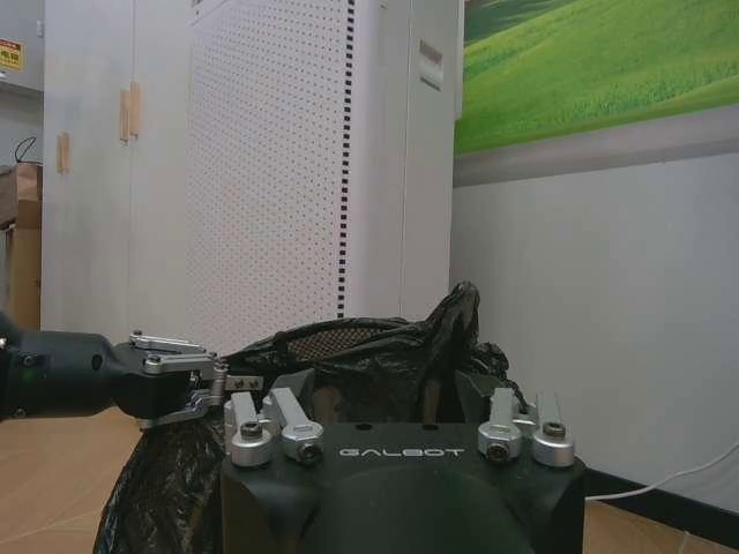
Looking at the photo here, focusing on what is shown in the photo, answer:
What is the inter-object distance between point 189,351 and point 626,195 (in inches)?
35.67

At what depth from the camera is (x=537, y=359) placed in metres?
1.030

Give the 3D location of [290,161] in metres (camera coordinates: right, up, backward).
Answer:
(-0.127, 0.210, -0.791)

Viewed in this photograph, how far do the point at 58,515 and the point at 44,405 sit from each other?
0.792 metres

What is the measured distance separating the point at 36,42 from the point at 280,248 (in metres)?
2.782

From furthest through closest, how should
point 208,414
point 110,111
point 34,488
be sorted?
point 110,111
point 34,488
point 208,414

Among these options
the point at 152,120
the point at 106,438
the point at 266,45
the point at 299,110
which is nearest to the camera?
the point at 299,110

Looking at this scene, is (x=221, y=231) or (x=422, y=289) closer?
(x=422, y=289)

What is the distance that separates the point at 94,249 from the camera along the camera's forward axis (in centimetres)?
166.7

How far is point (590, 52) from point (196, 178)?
90.0cm

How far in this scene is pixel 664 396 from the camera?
857mm

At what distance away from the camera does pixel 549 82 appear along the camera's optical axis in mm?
1010

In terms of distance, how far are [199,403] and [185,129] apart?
1043 mm

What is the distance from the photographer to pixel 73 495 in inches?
35.14

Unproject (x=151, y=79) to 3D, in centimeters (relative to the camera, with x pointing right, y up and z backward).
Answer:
(-60.7, 58.2, -129.0)

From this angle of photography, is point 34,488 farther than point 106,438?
No

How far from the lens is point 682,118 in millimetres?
837

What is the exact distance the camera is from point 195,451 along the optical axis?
27.6cm

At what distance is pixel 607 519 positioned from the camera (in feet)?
2.798

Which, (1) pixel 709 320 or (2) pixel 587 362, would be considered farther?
(2) pixel 587 362

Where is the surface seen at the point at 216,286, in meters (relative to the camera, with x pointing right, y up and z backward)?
(-0.312, -0.013, -0.965)

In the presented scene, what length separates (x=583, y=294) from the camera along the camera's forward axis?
0.960 metres

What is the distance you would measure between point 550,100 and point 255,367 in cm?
97.2
